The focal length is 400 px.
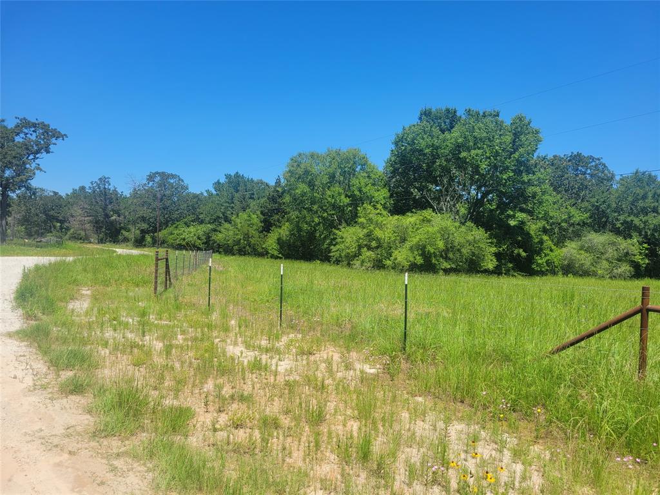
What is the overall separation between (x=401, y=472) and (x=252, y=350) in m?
4.82

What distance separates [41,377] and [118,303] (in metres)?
6.70

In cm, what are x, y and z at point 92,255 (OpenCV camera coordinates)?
(-1951, 66, 3306)

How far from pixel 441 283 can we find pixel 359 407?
466 inches

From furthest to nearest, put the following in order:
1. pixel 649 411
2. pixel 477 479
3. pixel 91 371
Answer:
pixel 91 371
pixel 649 411
pixel 477 479

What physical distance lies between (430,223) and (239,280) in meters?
15.2

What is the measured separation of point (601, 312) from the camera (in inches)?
372

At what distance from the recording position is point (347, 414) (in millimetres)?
5184

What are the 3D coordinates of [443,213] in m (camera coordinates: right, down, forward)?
(9.45, -2.81, 33.44)

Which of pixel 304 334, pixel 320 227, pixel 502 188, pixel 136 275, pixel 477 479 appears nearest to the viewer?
pixel 477 479

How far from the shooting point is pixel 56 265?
19531mm

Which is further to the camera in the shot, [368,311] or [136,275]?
[136,275]

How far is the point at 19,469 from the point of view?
3682 mm

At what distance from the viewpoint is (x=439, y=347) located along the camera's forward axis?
7227 mm

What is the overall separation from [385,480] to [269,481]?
107 cm

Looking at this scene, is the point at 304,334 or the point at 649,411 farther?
the point at 304,334

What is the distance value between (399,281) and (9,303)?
44.7 feet

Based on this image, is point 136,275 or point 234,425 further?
point 136,275

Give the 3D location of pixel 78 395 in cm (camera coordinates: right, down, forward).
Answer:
(-344, 202, 550)

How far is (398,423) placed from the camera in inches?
194

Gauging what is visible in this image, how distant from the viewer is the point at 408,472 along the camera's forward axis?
3.89 m

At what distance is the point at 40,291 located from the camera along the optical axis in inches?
486

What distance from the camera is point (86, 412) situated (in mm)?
4988
